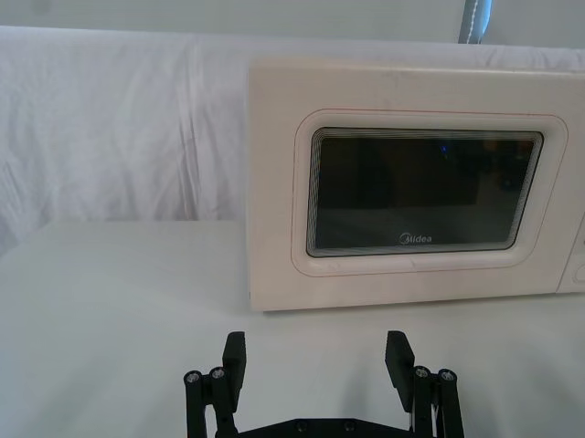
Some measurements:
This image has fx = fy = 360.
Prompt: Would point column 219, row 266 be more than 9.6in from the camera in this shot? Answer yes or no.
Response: Yes

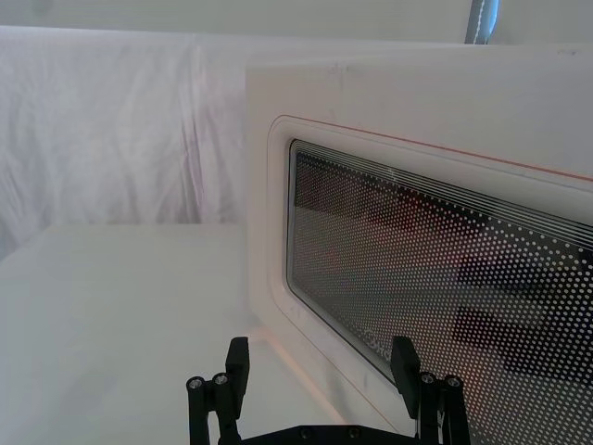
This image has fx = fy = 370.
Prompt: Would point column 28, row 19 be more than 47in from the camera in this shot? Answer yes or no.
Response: No

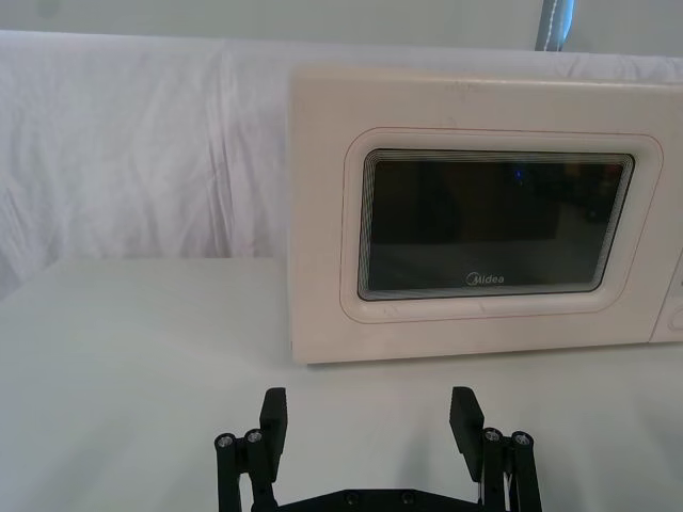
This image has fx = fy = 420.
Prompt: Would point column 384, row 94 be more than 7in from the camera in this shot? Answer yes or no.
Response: Yes

